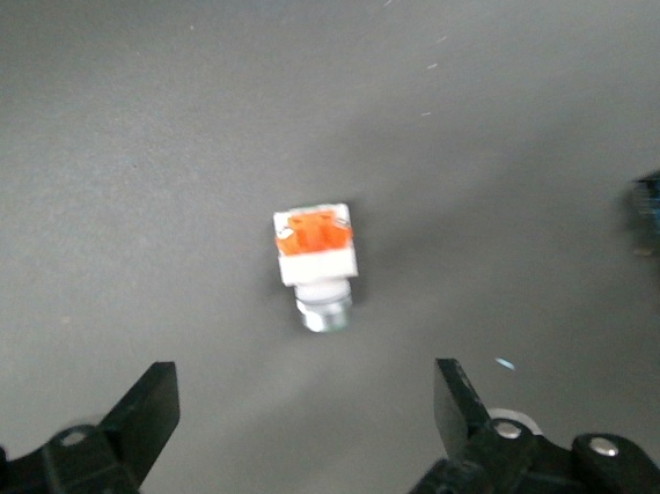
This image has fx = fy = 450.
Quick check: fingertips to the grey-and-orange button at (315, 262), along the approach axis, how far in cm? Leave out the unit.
6.0
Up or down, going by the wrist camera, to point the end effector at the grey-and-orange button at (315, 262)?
up
